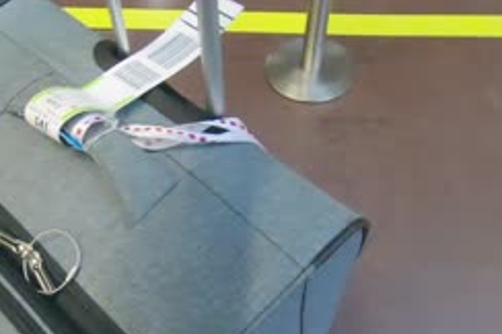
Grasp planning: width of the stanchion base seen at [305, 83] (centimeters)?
about 31 cm
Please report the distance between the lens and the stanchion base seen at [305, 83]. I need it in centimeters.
about 281 cm
